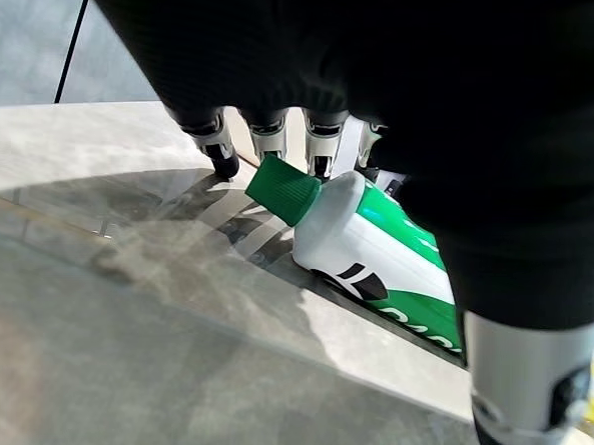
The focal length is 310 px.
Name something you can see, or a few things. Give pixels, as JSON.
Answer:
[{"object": "green cap", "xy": [281, 190]}]

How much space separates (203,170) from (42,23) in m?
0.457

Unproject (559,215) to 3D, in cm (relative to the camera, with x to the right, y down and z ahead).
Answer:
(3.7, -0.1, 4.3)

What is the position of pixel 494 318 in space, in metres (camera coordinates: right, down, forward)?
(0.038, 0.019, 0.058)

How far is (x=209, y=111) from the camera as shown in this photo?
0.098 metres

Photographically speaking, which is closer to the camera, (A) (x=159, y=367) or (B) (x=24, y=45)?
(A) (x=159, y=367)

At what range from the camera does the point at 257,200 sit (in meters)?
0.137

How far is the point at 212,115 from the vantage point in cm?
10.7

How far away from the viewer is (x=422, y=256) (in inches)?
5.14

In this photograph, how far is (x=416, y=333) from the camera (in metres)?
0.136

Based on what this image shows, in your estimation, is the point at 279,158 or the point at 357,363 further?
the point at 279,158

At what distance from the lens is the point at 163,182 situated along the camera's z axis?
0.148 meters

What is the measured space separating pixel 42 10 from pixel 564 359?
0.614 metres

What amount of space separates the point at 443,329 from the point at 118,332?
0.403ft

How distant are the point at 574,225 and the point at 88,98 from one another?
57.2 centimetres

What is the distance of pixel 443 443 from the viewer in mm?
110

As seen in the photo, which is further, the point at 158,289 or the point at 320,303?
the point at 320,303

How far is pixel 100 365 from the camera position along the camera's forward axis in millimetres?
68
